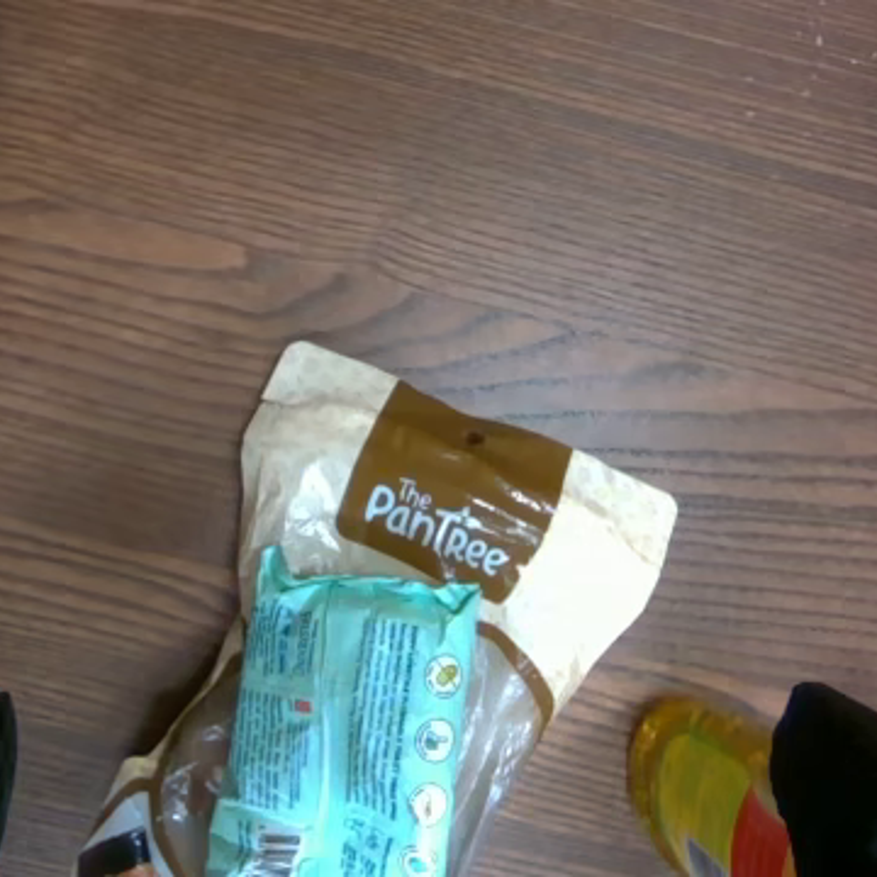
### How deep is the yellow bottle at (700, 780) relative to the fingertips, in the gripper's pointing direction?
11.0cm

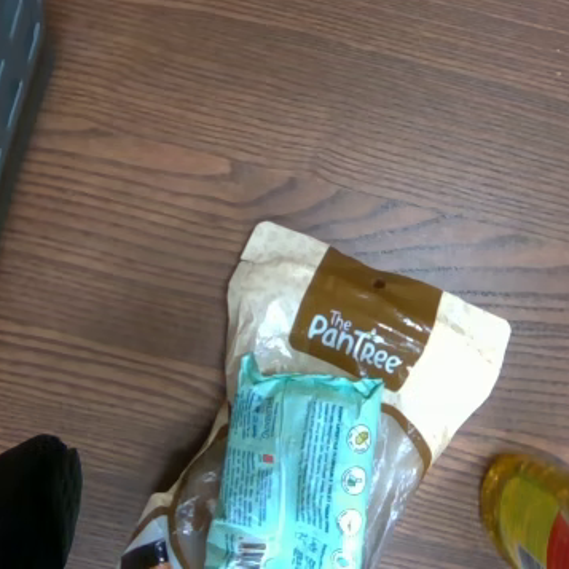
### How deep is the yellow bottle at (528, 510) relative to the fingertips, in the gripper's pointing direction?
10.8cm

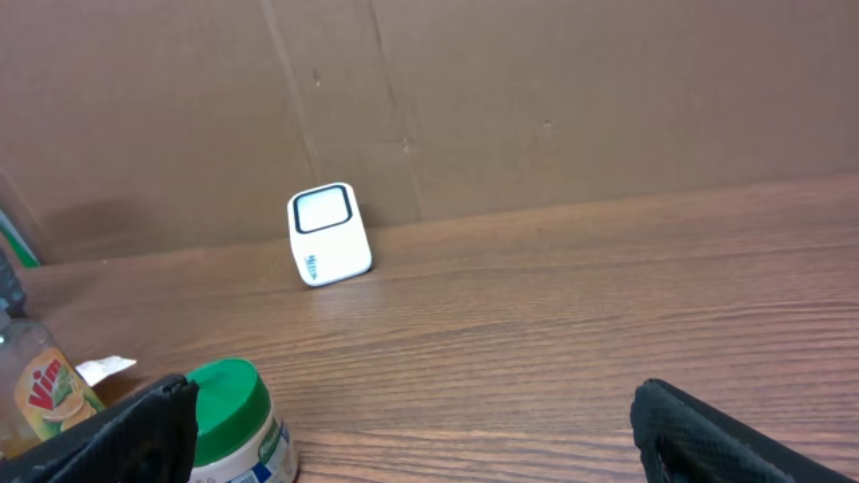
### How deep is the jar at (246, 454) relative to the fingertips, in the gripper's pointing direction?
10.7cm

